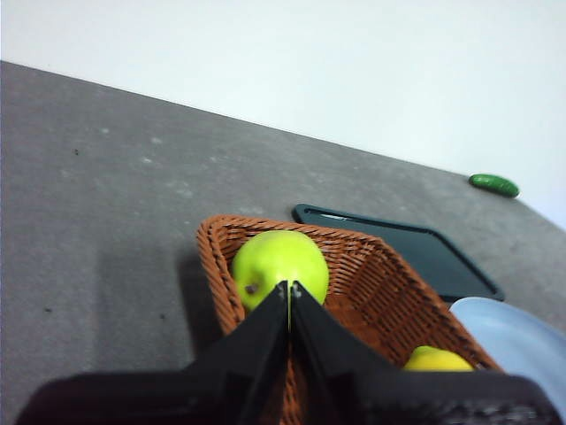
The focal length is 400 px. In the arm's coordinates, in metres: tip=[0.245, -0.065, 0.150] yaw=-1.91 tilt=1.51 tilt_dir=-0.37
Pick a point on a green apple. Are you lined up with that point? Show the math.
Green apple: pixel (279, 265)
Going straight down, the gripper lands: below the image
Offset right in the image ≈ 0.015 m
Offset up in the image ≈ 0.116 m
Image right, in the arm's axes = (cos(yaw), sin(yaw)) = (cos(-1.91), sin(-1.91)) = (-0.333, -0.943)
Image up, in the arm's axes = (-sin(yaw), cos(yaw)) = (0.943, -0.333)
Move = offset right × image right + offset up × image up = 0.015 × (-0.333, -0.943) + 0.116 × (0.943, -0.333) = (0.104, -0.053) m
Goal = tip + move = (0.245, -0.065) + (0.104, -0.053) = (0.349, -0.118) m
Length of the move = √(0.104² + (-0.053)²) = 0.117 m
Lined up (within 0.02 m)? 0.117 ≥ 0.02, so no
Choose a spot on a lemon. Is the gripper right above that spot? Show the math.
Lemon: pixel (437, 359)
Going straight down, the gripper lands: below the image
Offset right in the image ≈ 0.130 m
Offset up in the image ≈ 0.088 m
Image right, in the arm's axes = (cos(yaw), sin(yaw)) = (cos(-1.91), sin(-1.91)) = (-0.333, -0.943)
Image up, in the arm's axes = (-sin(yaw), cos(yaw)) = (0.943, -0.333)
Move = offset right × image right + offset up × image up = 0.130 × (-0.333, -0.943) + 0.088 × (0.943, -0.333) = (0.040, -0.152) m
Goal = tip + move = (0.245, -0.065) + (0.040, -0.152) = (0.285, -0.217) m
Length of the move = √(0.040² + (-0.152)²) = 0.157 m
Lined up (within 0.02 m)? 0.157 ≥ 0.02, so no
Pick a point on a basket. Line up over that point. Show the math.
Basket: pixel (371, 283)
Going straight down, the gripper lands: below the image
Offset right in the image ≈ 0.122 m
Offset up in the image ≈ 0.205 m
Image right, in the arm's axes = (cos(yaw), sin(yaw)) = (cos(-1.91), sin(-1.91)) = (-0.333, -0.943)
Image up, in the arm's axes = (-sin(yaw), cos(yaw)) = (0.943, -0.333)
Move = offset right × image right + offset up × image up = 0.122 × (-0.333, -0.943) + 0.205 × (0.943, -0.333) = (0.153, -0.183) m
Goal = tip + move = (0.245, -0.065) + (0.153, -0.183) = (0.398, -0.248) m
Length of the move = √(0.153² + (-0.183)²) = 0.239 m
Lined up before the move (within 0.02 m)? 0.239 ≥ 0.02, so no
